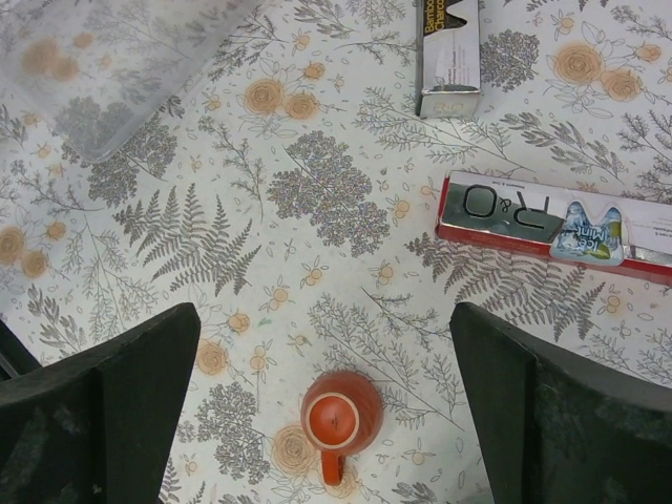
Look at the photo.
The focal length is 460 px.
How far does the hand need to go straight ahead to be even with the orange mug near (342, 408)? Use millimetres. 41 millimetres
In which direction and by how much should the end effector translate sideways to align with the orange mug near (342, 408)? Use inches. right by 0.5 inches
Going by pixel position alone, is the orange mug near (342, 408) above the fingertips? no
